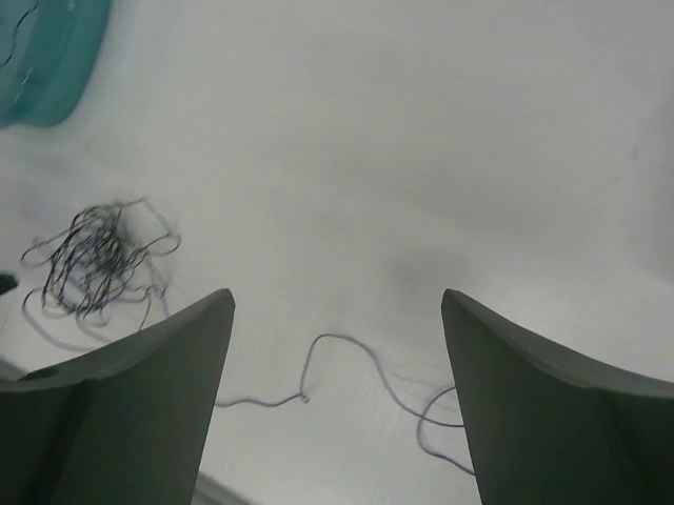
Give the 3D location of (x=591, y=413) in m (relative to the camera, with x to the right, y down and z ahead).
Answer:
(0.039, 0.025, 0.062)

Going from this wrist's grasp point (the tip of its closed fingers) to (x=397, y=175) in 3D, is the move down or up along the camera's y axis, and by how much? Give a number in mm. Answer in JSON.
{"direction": "up", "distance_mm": 90}

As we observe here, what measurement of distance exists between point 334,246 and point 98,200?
0.274 meters

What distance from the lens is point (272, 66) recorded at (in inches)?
15.95

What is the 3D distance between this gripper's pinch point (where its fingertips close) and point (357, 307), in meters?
0.235

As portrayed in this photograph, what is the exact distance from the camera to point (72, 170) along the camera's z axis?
0.460 metres

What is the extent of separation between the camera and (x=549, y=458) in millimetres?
74

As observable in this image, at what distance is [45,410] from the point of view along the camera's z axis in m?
0.055

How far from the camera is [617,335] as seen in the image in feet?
1.080

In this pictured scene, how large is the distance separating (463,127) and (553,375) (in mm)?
321

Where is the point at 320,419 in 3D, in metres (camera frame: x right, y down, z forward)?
(-0.018, 0.157, 0.386)

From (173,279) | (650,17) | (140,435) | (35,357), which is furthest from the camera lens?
(35,357)

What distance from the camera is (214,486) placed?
1.344 ft

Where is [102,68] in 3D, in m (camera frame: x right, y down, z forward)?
(-0.265, -0.207, 0.455)

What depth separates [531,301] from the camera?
13.58 inches

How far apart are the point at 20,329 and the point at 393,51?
20.12 inches

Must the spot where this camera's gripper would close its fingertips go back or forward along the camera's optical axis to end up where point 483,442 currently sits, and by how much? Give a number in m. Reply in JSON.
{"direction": "back", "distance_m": 0.042}

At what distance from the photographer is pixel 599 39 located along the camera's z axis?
33.2 cm

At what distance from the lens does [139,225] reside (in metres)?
0.437

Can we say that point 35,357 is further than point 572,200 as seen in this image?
Yes

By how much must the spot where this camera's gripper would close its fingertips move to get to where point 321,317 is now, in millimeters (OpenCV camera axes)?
(-15, 42, 240)

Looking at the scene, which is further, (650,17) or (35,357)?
(35,357)

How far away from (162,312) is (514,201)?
36.1cm

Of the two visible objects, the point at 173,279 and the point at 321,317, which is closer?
the point at 321,317

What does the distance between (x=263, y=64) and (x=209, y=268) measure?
0.696 ft

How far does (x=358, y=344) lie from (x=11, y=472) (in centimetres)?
33.6

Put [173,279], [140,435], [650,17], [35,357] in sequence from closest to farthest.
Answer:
[140,435], [650,17], [173,279], [35,357]
